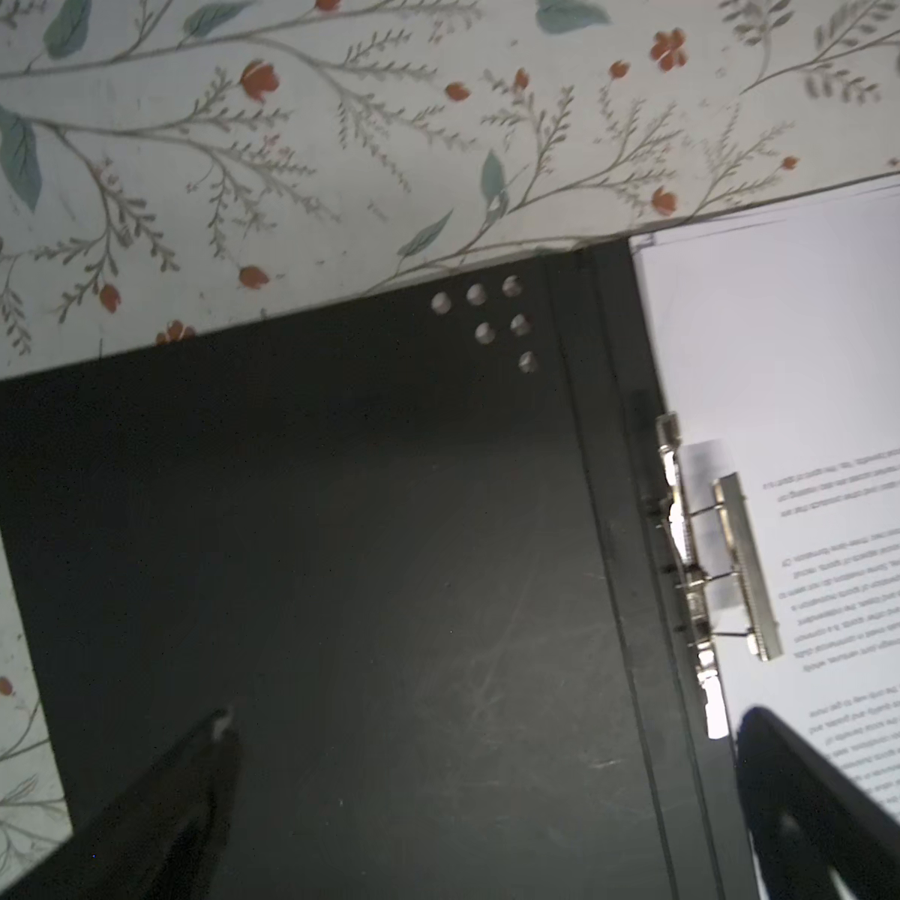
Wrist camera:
### To drag the open folder at (x=312, y=546) away from the centre of the photo, which way should it be pulled, right or left? Format: JSON
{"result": "left"}

### If the open folder at (x=312, y=546) were mistakenly moved to exactly where the metal clip at (x=748, y=568) is, would it shift to the left or right? Format: JSON
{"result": "right"}

### Without any mirroring error, which side of the gripper does the metal clip at (x=748, y=568) show up on in the camera image, right or left? Format: JSON
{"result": "right"}

